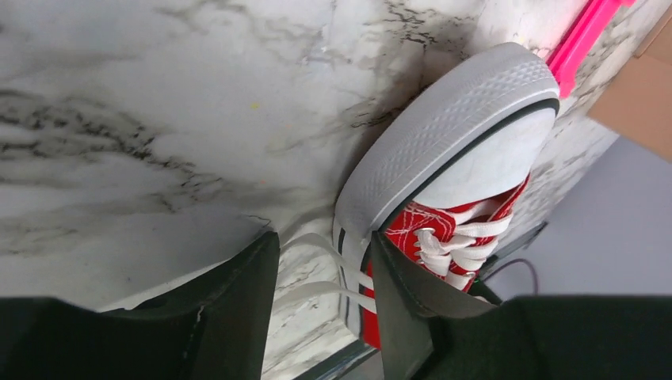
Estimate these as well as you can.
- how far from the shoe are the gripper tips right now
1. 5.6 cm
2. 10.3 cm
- 1. 5.6 cm
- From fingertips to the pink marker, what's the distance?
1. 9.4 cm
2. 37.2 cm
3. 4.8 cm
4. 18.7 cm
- 4. 18.7 cm
